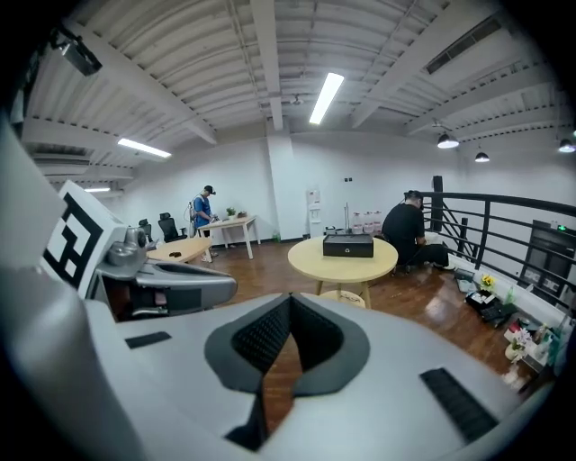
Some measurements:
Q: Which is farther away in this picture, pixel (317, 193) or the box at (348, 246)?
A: pixel (317, 193)
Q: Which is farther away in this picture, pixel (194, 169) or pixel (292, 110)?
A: pixel (194, 169)
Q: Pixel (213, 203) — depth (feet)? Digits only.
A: 10
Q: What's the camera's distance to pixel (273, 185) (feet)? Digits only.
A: 10
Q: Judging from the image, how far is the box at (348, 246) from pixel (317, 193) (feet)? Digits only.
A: 8
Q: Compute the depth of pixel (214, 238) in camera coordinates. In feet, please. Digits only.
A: 11
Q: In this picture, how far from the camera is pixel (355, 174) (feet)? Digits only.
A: 10
